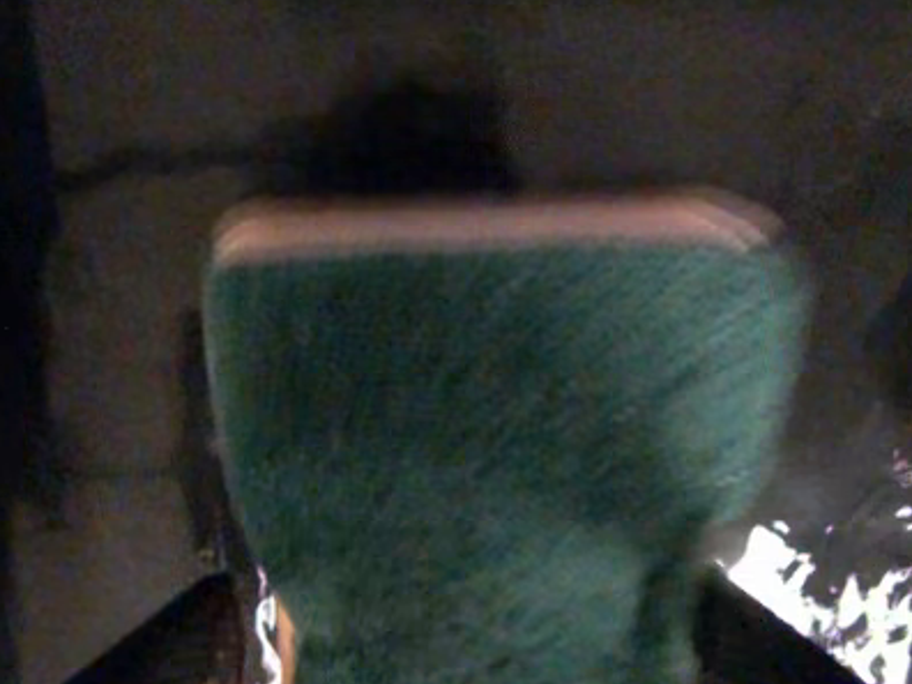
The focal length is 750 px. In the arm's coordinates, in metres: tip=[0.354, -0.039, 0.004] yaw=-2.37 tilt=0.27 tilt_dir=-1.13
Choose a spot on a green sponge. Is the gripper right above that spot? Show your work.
Green sponge: at (512, 438)
Going straight down, the gripper lands at: (461, 611)
Error right in the picture ≈ 0.006 m
Error up in the picture ≈ 0.025 m
Picture right, in the arm's axes = (cos(yaw), sin(yaw)) = (cos(-2.37), sin(-2.37)) = (-0.717, -0.697)
Picture up, in the arm's axes = (-sin(yaw), cos(yaw)) = (0.697, -0.717)
Move = error right * picture right + error up * picture up = 0.006 * (-0.717, -0.697) + 0.025 * (0.697, -0.717) = (0.013, -0.022) m
New position = tip + move = (0.354, -0.039) + (0.013, -0.022) = (0.367, -0.061) m
Distance to move = sqrt(0.013^2 + (-0.022)^2) = 0.026 m
Lined up (within 0.02 m)? 0.026 >= 0.02, so no
